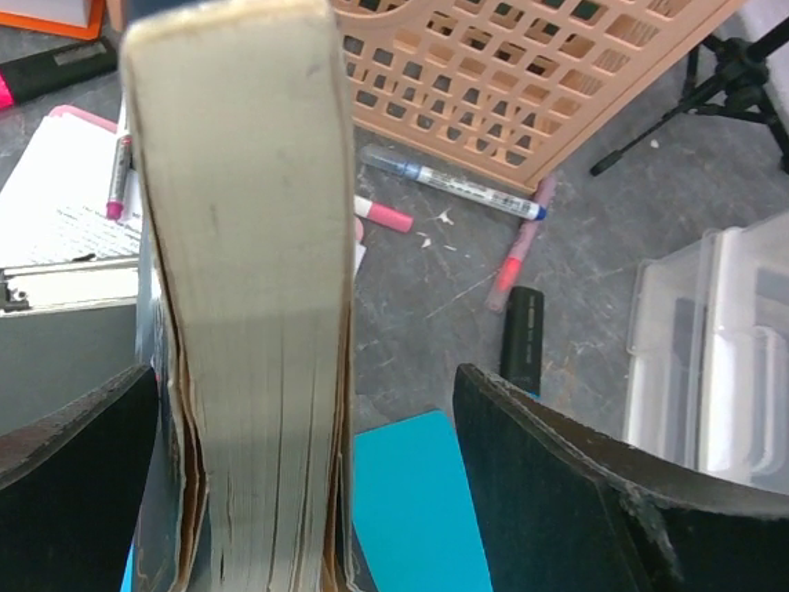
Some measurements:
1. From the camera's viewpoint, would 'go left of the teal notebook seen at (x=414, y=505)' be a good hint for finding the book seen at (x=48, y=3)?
Yes
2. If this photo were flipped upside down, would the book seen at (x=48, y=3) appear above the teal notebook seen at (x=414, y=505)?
No
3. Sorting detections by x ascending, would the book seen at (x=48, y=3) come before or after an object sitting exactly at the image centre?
Before
